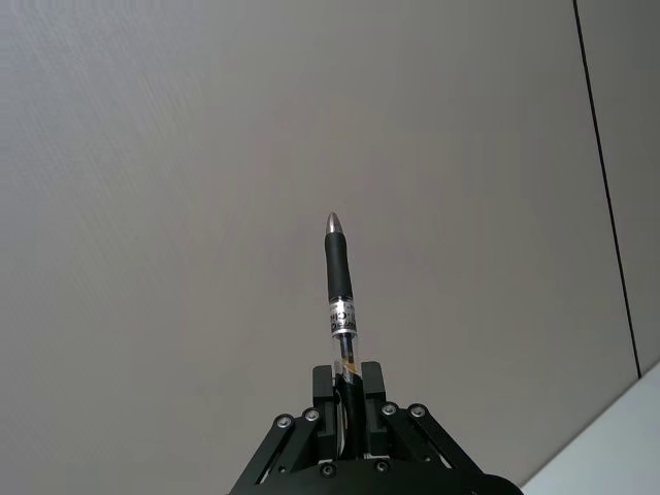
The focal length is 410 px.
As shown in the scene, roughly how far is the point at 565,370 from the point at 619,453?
0.289ft

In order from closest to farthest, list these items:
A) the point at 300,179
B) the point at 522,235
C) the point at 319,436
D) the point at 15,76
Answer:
1. the point at 319,436
2. the point at 15,76
3. the point at 300,179
4. the point at 522,235

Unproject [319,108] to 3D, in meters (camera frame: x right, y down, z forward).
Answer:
(-0.007, -0.102, 0.294)

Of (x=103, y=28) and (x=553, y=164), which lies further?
(x=553, y=164)

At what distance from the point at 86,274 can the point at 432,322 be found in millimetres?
274

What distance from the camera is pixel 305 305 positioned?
0.311 metres

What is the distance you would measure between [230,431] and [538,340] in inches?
12.81

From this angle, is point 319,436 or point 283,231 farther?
point 283,231

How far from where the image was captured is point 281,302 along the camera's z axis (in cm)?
30.2

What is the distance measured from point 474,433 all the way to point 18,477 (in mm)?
374

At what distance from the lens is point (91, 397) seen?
25.5 cm

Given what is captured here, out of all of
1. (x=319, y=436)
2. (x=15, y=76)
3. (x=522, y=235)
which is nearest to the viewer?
(x=319, y=436)

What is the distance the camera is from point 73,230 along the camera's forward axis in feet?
0.784

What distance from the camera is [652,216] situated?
48.4cm

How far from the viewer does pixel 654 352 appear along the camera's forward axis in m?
0.515

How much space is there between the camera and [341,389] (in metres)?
0.155

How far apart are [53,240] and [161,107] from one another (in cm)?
10.2

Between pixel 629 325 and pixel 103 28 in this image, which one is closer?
pixel 103 28

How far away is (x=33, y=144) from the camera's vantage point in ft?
0.734

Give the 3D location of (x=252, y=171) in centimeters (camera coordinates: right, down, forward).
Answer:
(-5.3, -5.4, 28.0)

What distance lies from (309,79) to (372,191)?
0.312 ft

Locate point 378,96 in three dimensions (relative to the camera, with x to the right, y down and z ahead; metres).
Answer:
(0.039, -0.118, 0.313)

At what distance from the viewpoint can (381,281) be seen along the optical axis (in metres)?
0.337
